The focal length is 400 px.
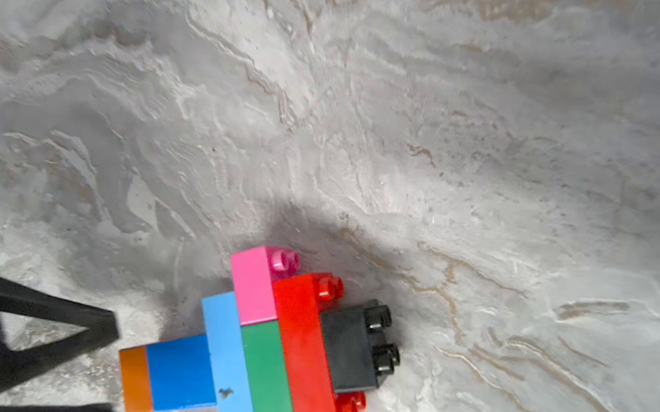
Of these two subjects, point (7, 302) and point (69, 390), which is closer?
point (7, 302)

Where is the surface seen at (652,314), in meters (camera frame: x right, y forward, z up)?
(0.118, 0.164, -0.039)

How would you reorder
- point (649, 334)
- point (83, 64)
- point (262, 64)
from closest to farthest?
point (649, 334) < point (262, 64) < point (83, 64)

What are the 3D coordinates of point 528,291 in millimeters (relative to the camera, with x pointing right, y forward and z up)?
(80, 176, -34)

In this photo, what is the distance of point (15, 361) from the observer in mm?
171

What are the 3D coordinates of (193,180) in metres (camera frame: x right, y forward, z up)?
(-0.082, 0.232, 0.014)

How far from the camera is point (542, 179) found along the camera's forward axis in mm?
181

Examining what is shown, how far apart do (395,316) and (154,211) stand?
6.03 inches

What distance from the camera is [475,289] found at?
0.182m

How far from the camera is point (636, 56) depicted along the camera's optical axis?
0.178 meters

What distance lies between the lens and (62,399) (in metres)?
0.240

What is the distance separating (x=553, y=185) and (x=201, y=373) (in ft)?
0.572

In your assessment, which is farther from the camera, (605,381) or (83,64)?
(83,64)

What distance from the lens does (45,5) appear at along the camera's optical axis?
0.955ft

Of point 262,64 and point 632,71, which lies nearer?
point 632,71

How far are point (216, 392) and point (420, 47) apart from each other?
179 mm

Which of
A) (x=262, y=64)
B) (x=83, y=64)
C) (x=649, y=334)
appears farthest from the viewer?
(x=83, y=64)

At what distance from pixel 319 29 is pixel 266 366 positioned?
16.2 centimetres

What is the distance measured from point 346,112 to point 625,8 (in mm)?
115

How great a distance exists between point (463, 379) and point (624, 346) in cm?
5.9

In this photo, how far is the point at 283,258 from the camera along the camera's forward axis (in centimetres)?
18.4

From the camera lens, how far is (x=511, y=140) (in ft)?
0.610

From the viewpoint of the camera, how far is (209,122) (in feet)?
0.767
